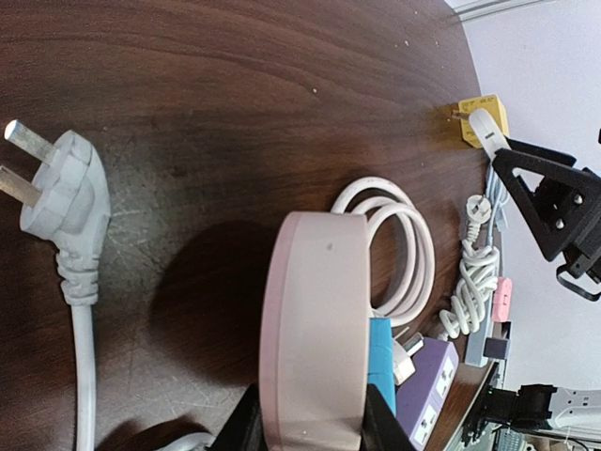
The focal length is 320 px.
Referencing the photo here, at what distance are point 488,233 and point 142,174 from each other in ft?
1.495

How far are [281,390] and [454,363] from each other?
0.864 feet

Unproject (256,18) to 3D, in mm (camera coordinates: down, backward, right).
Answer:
(-125, -152, -30)

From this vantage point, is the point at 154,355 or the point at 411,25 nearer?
the point at 154,355

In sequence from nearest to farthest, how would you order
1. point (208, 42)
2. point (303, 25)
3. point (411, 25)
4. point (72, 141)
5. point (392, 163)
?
point (72, 141), point (208, 42), point (303, 25), point (392, 163), point (411, 25)

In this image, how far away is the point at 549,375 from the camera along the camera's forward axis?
21.66 inches

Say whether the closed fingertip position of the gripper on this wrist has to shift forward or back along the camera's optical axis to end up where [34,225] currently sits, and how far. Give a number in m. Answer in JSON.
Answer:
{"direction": "back", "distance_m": 0.026}

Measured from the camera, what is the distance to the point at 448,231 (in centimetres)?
33.3

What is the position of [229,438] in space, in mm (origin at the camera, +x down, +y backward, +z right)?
(48, -62, -18)

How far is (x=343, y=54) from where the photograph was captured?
20.7cm

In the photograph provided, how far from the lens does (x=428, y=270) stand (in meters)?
0.241

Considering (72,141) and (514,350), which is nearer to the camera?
(72,141)

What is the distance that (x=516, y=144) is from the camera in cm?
21.9

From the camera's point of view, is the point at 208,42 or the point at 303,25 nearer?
the point at 208,42

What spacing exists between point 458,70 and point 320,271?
485 millimetres

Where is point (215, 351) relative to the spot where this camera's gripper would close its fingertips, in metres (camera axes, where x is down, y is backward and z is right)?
(0.001, -0.042, -0.044)

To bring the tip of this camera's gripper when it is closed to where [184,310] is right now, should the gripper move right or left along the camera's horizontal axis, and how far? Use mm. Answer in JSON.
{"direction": "left", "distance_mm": 54}

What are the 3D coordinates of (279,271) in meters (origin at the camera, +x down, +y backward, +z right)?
(0.010, -0.085, -0.008)

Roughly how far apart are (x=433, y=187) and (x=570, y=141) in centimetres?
43.2

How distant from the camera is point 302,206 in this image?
0.576ft

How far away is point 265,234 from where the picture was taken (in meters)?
0.157

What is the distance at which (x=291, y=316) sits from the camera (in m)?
0.078

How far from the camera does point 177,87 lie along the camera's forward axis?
123 millimetres

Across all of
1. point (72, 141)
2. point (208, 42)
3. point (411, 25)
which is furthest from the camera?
point (411, 25)

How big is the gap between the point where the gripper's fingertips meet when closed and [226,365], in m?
0.062

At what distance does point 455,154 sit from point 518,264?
1.258ft

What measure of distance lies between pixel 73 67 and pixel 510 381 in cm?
90.4
